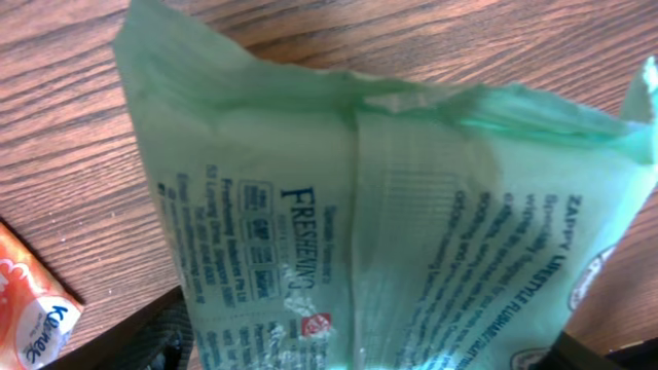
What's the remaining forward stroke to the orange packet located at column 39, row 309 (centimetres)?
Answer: 4.1 cm.
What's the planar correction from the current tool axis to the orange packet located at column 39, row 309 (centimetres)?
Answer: Left: 13.4 cm, down: 4.7 cm.
